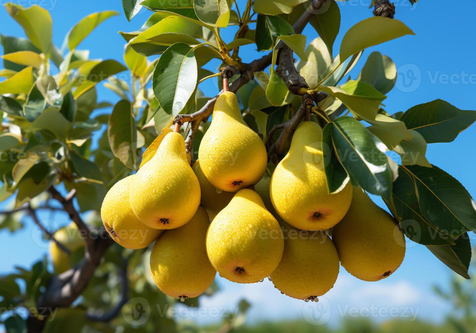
From the look of it, the cluster of pears is 544mm from the camera.
From where the picture was taken, the ripe pear at (307, 184) is about 542mm away.
The real-world length of the green leaf at (362, 156) comes to approximately 87mm.
At its longest, the cluster of pears measures roughly 290mm.
To fit around the green leaf at (362, 156), the fingers should spread 42mm.
